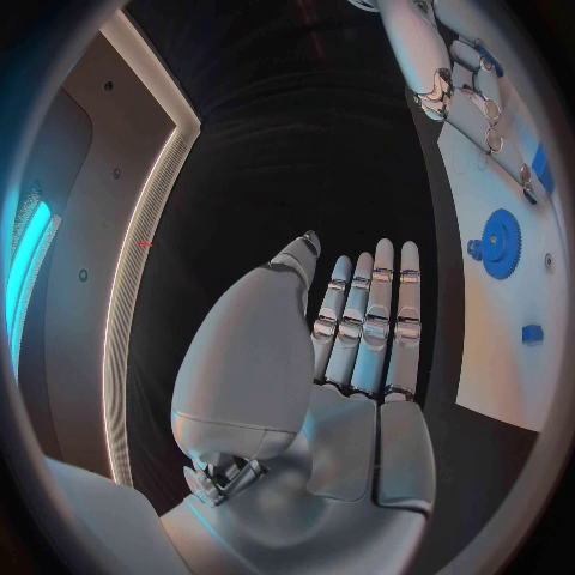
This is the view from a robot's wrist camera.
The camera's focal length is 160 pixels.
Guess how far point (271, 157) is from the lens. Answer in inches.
31.2 in

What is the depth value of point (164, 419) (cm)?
68.5 cm

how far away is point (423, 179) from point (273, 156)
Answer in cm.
77.4 cm

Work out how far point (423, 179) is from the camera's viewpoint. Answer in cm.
54.8 cm

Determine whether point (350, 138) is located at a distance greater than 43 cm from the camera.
yes

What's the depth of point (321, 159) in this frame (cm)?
70.7 cm

